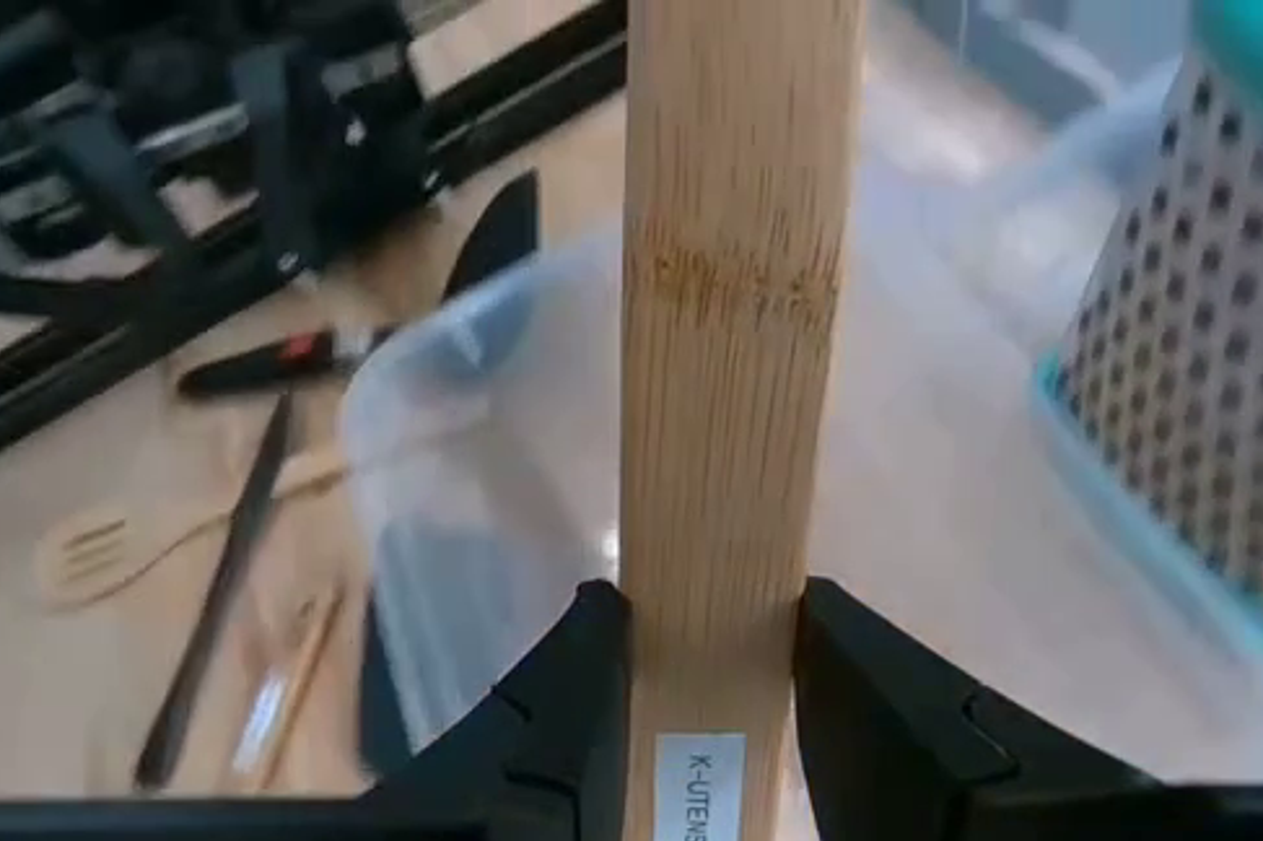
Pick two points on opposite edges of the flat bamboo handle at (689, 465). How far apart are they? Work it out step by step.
Actual size ≈ 2.2 cm
Edge pixels: (622, 464), (814, 469)
Size in pixels = √((814 - 622)² + (469 - 464)²) = 192 px
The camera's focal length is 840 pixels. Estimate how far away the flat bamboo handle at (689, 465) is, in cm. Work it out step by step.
Distance = focal length · actual size / size in pixels = 840 · 2.2 / 192 = 9.6 cm
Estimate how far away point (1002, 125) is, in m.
0.457
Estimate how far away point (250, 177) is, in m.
0.368
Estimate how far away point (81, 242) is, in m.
0.355
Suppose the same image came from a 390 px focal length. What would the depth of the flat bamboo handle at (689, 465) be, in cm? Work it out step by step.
Distance = focal length · actual size / size in pixels = 390 · 2.2 / 192 = 4.5 cm
